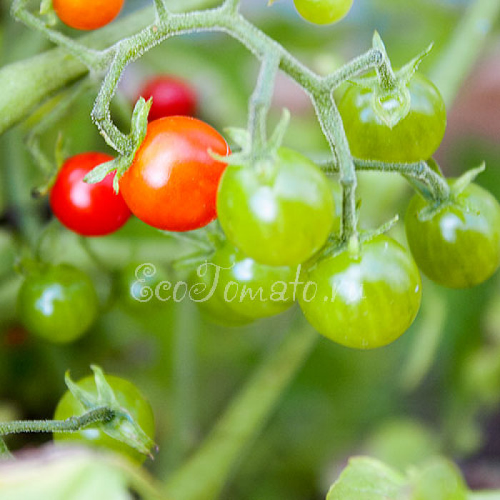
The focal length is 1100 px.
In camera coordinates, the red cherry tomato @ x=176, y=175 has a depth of 0.185 meters.
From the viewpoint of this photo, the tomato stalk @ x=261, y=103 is 0.167 meters away.
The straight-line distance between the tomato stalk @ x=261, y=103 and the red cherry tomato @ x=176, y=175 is 0.025 meters.
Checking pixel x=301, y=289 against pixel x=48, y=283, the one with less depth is pixel x=301, y=289.
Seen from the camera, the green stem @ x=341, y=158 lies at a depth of 0.182 meters.
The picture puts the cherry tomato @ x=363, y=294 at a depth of 0.185 meters.
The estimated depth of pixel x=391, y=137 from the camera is 0.196 meters.
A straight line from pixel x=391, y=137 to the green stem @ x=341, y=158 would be 0.017 meters long.
